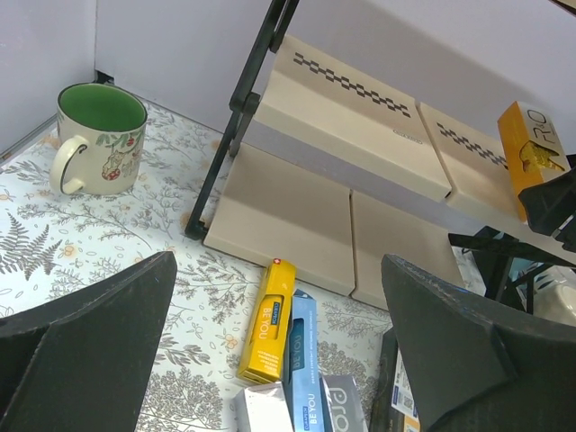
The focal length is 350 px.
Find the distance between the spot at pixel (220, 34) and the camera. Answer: 59.3 centimeters
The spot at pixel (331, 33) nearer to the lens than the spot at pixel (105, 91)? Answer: Nope
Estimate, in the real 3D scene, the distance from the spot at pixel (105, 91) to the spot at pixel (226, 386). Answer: 40.3 centimeters
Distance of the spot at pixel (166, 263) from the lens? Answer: 13.9 centimeters
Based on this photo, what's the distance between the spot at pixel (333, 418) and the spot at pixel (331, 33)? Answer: 55.5 centimeters
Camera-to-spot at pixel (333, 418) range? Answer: 36.7 centimeters
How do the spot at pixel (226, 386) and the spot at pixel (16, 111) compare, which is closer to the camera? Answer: The spot at pixel (226, 386)
